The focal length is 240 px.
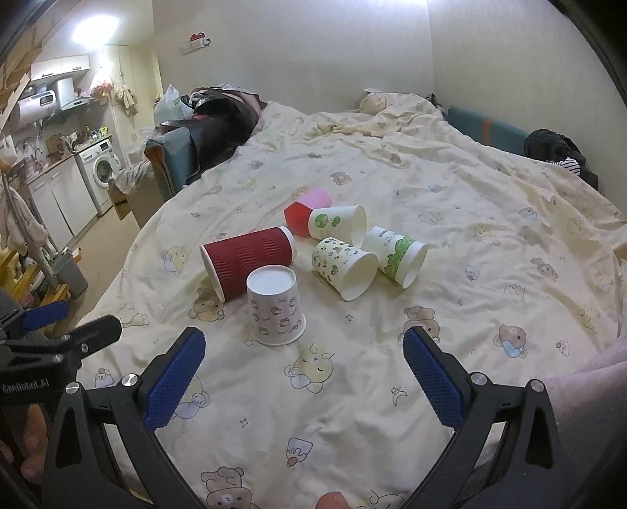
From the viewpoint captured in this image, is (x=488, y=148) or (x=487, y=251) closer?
(x=487, y=251)

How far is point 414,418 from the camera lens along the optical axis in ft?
0.570

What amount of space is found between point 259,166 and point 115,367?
639mm

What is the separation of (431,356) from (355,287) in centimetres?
23.3

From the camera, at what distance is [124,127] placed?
6.775 ft

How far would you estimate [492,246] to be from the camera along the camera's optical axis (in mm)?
350

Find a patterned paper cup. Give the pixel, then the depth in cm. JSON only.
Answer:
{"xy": [275, 309], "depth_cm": 24.3}

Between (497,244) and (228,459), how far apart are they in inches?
20.76

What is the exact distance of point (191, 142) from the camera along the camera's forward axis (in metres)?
0.667

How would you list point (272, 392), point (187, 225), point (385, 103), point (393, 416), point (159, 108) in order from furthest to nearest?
point (385, 103)
point (159, 108)
point (187, 225)
point (272, 392)
point (393, 416)

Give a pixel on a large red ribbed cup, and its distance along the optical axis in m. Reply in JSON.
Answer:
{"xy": [249, 260], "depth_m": 0.317}

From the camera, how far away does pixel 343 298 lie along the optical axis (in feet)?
1.006

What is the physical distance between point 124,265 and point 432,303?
49.2 cm

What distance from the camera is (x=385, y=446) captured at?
0.159 metres

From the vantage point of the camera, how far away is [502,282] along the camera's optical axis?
29.1 cm

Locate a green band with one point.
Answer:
(395, 255)

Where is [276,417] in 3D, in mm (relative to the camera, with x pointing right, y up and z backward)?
(-26, -150, -195)

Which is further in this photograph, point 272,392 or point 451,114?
point 451,114

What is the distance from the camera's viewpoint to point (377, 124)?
107.6 centimetres

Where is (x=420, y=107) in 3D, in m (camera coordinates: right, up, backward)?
(0.664, 0.874, -1.057)
